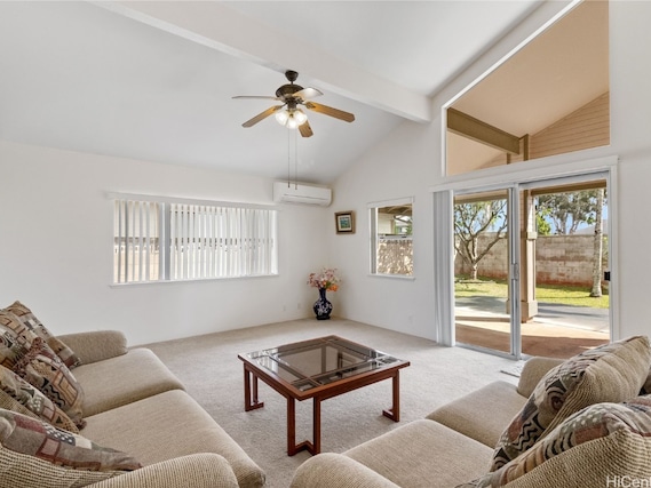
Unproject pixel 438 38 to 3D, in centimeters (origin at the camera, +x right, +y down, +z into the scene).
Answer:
(117, -211, 334)

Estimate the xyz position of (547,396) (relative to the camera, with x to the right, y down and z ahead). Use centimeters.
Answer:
(60, 41, 86)

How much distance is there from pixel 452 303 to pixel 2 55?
5.16 meters

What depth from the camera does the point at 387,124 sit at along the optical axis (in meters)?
4.90

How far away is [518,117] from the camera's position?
3.68 m

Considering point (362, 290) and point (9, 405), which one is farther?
point (362, 290)

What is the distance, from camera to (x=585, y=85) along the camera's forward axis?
3.18 metres

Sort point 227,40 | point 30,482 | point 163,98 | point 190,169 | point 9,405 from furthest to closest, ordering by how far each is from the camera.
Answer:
1. point 190,169
2. point 163,98
3. point 227,40
4. point 9,405
5. point 30,482

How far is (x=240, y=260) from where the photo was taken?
536cm

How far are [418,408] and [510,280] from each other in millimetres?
2028

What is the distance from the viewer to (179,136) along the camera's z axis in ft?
13.6

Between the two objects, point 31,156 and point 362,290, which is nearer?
point 31,156

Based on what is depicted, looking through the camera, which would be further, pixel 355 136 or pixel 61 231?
pixel 355 136

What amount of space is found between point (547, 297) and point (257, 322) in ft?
13.6

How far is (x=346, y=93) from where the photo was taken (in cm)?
348

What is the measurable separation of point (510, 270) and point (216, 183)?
4200 millimetres

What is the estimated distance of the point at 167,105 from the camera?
368cm

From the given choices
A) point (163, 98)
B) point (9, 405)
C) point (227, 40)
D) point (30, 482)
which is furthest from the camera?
point (163, 98)

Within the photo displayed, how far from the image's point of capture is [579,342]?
12.2 feet

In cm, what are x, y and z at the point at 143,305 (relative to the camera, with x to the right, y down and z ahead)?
(-241, 82, 441)

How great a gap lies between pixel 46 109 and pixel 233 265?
289 cm

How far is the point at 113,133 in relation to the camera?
3.88 meters

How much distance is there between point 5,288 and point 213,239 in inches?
91.6
